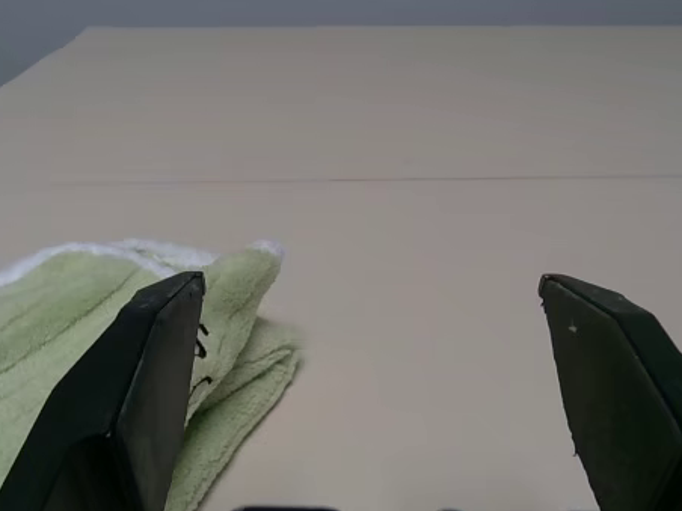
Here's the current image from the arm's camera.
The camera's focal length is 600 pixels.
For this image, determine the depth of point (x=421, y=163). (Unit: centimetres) 40.9 centimetres from the camera.
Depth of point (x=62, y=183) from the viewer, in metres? About 0.381 metres.
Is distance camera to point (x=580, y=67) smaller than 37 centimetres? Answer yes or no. no
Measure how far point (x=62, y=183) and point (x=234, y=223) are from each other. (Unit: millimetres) I get 130 millimetres.
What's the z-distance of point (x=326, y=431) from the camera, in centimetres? Its depth is about 22.6 centimetres.
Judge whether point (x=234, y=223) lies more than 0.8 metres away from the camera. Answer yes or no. no
